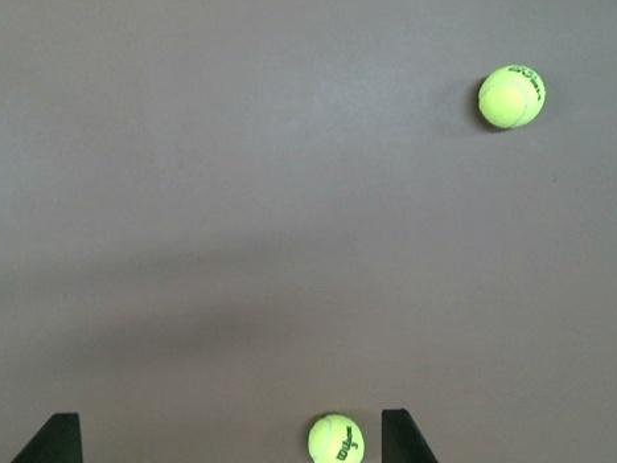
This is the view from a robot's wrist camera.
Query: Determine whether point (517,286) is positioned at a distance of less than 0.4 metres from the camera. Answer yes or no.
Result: No.
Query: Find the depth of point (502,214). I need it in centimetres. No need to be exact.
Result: 64
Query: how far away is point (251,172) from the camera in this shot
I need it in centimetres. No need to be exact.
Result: 61
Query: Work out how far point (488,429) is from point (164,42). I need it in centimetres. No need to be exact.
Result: 63
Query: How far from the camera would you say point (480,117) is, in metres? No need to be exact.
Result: 0.62
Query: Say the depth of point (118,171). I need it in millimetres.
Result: 603
